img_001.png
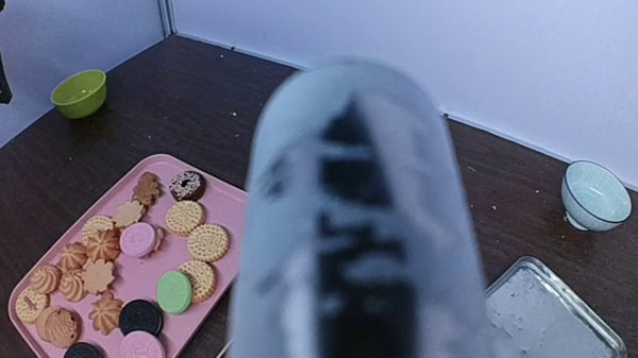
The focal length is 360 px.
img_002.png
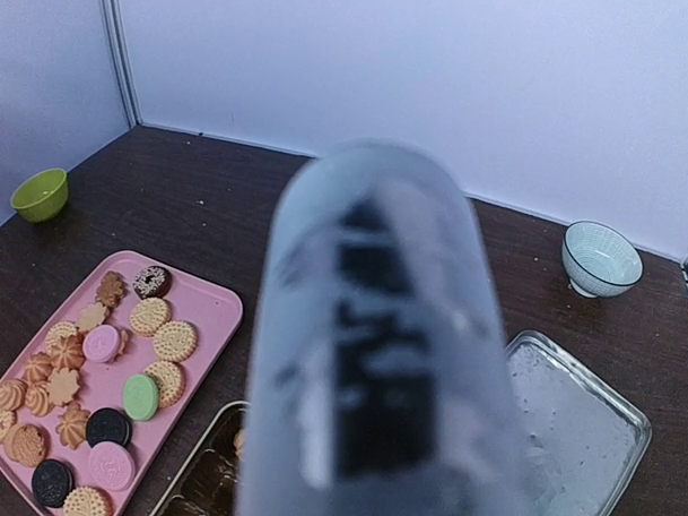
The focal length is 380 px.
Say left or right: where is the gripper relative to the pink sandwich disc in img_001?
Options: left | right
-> right
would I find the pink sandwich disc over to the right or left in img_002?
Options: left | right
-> left
